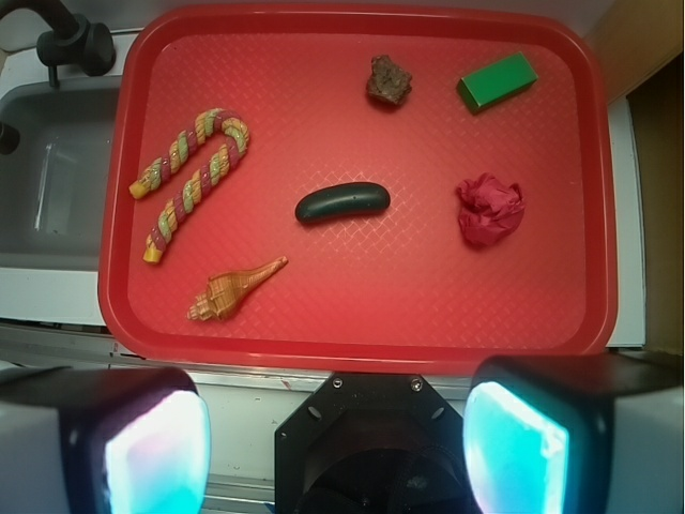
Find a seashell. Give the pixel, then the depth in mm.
233,289, 267 millimeters

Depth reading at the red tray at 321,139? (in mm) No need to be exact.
296

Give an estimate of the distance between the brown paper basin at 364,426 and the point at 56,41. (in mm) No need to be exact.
no brown paper basin visible

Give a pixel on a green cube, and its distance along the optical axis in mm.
498,82, 283 millimeters

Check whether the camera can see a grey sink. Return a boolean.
true

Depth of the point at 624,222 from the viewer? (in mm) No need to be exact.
284

